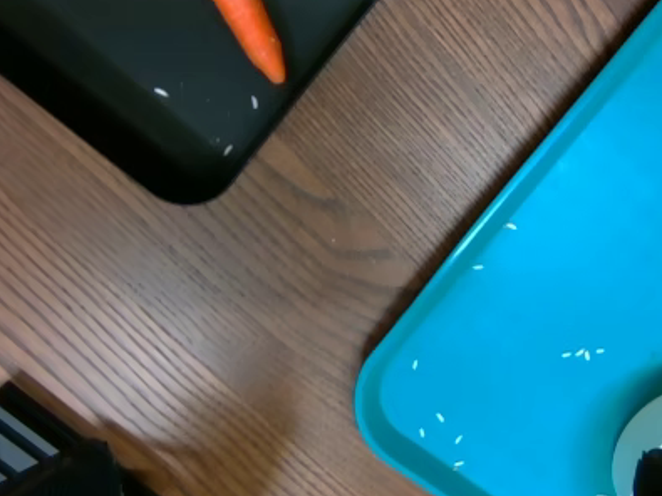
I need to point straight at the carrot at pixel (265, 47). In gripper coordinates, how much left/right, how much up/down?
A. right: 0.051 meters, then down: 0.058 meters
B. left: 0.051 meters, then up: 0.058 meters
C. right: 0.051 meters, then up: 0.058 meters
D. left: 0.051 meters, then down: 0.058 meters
B
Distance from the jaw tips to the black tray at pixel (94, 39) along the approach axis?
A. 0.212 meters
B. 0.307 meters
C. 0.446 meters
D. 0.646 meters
A
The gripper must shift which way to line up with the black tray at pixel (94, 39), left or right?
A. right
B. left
B
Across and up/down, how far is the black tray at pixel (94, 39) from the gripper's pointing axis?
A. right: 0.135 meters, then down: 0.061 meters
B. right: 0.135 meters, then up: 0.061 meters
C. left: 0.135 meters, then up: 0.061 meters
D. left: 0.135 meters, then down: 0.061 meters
C
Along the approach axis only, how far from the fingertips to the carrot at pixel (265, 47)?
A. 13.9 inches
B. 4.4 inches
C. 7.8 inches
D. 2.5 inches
C
